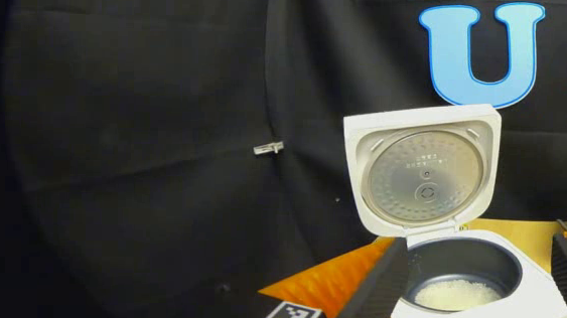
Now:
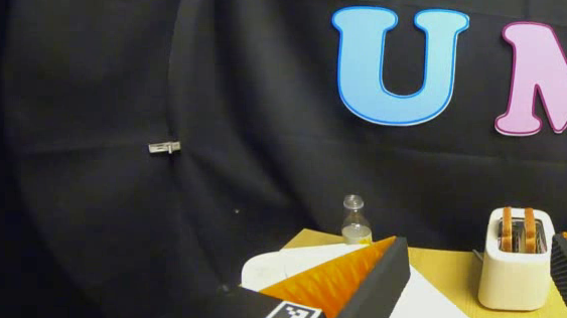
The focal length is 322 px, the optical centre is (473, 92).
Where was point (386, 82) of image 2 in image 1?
[475, 71]
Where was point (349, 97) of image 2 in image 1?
[443, 87]
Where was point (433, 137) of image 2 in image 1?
[521, 118]
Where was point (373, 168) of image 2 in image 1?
hidden
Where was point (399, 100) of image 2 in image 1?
[488, 86]
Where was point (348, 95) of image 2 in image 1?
[441, 85]
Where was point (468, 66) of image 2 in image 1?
[548, 52]
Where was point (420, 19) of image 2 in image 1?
[500, 13]
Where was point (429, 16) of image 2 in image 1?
[508, 9]
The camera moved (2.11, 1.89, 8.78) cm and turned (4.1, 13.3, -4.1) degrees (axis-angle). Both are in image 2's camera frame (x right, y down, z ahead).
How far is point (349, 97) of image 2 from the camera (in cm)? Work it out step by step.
Same point in image 1: (443, 87)
Lens distortion: too large to triangulate
Depth ≈ 72.9 cm
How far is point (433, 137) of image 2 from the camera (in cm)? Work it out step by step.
Same point in image 1: (521, 118)
Lens distortion: too large to triangulate
Depth ≈ 74.8 cm
